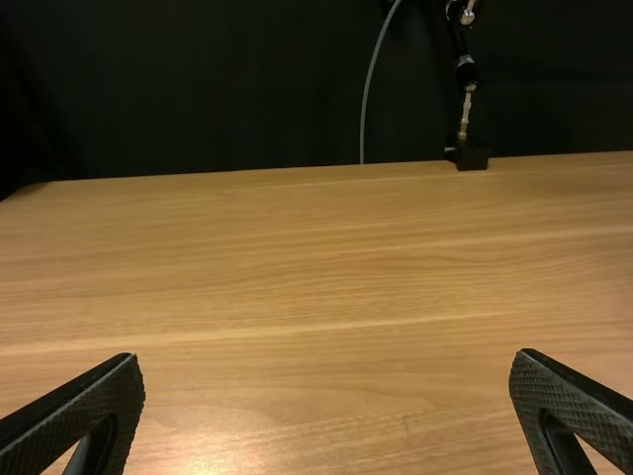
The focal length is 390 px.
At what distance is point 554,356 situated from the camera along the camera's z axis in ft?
0.909

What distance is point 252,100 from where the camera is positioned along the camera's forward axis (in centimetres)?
64.3

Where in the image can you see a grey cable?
[363, 123]

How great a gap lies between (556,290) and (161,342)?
1.103 feet

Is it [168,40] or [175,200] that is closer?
[175,200]

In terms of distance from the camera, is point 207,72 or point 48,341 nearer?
point 48,341

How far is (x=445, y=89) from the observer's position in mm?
650

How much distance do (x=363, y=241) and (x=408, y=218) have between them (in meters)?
0.078

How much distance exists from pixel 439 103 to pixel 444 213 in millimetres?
284

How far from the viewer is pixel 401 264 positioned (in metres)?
0.379

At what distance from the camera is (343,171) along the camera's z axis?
0.586 m

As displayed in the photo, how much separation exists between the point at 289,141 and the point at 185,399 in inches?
20.10

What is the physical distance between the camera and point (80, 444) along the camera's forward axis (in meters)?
0.064

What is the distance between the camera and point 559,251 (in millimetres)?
390

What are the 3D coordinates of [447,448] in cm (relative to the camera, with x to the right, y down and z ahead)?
(7.4, 12.4, 22.2)

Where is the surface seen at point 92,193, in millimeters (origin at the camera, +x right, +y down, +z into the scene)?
(-321, -60, 542)

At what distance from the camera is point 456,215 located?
1.513 feet

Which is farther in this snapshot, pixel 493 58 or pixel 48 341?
pixel 493 58
